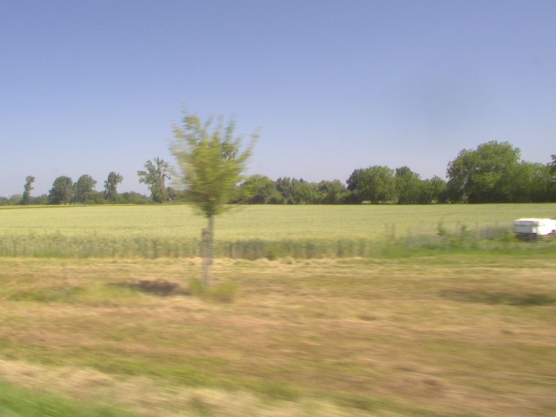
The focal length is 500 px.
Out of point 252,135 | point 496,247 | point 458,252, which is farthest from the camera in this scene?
point 496,247

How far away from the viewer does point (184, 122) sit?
1073 cm

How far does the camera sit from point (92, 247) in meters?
19.1

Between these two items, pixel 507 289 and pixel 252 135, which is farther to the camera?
pixel 507 289

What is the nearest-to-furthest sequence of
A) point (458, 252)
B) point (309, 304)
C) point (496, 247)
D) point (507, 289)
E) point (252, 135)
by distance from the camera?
point (309, 304)
point (252, 135)
point (507, 289)
point (458, 252)
point (496, 247)

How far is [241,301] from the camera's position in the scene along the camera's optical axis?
33.9ft

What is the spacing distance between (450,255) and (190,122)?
43.0 feet

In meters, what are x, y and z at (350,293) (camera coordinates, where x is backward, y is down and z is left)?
(-11.61, 1.85, -1.61)

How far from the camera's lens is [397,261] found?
58.8ft

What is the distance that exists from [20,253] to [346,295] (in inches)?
547

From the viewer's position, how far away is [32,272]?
1454 centimetres

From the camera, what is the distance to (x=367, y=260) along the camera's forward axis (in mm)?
18231

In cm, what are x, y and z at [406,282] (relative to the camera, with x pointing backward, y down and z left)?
(-1380, 189, -337)

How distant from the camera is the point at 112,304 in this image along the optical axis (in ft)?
33.0

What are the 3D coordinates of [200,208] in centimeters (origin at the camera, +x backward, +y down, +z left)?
(-1031, 0, 163)

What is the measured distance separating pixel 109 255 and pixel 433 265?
1181cm

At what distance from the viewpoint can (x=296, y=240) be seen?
19.5 metres

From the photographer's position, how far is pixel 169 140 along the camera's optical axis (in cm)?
987

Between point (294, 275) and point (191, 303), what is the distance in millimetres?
5040

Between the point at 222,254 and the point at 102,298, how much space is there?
8.64 meters

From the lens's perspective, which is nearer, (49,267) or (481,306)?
(481,306)

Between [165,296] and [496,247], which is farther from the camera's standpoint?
[496,247]

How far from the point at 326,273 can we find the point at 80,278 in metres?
7.30
